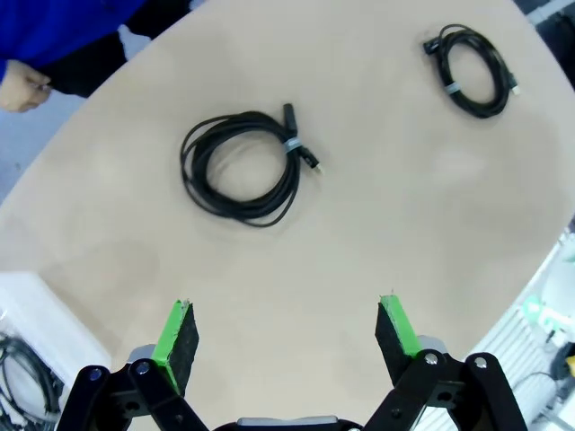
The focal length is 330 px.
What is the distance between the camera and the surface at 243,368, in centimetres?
The depth is 36.6 centimetres.

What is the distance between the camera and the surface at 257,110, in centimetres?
The depth is 35.5 centimetres.

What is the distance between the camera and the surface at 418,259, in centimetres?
The depth is 37.9 centimetres.

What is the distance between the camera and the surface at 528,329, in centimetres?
The depth is 56.0 centimetres.

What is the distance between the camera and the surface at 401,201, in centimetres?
The depth is 37.4 centimetres.

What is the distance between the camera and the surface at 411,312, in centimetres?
The depth is 38.1 centimetres.

